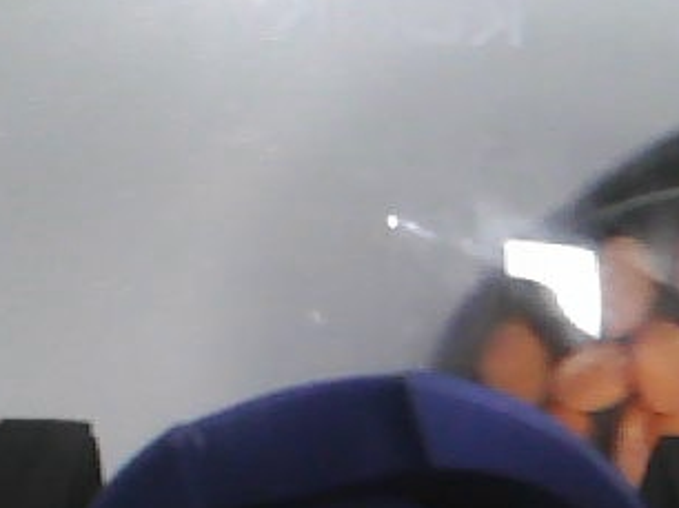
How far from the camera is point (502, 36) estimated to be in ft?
0.95

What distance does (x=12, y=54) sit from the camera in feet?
0.95

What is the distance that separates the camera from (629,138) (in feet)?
0.95

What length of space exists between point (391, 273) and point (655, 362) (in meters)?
0.07

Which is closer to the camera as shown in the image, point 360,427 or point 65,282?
point 360,427

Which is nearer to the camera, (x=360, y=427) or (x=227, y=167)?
(x=360, y=427)

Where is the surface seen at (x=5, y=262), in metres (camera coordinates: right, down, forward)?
(-0.087, 0.002, 0.287)

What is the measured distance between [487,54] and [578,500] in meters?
0.21

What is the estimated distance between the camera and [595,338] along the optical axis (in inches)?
11.16

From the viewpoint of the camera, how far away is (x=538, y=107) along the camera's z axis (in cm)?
29.0

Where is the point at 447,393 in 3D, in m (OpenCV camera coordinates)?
(0.009, 0.011, 0.087)

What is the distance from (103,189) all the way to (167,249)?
0.02 meters

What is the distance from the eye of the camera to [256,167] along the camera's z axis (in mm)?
289

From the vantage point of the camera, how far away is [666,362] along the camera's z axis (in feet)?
0.92

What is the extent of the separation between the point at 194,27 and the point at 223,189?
44 mm

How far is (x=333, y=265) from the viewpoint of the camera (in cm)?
28.8

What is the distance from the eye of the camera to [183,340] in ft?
0.94

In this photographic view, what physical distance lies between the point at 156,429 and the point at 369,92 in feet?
0.34

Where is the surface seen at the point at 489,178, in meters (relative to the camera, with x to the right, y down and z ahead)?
(0.040, -0.020, 0.290)

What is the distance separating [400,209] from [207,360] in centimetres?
6.5

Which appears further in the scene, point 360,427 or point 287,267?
point 287,267
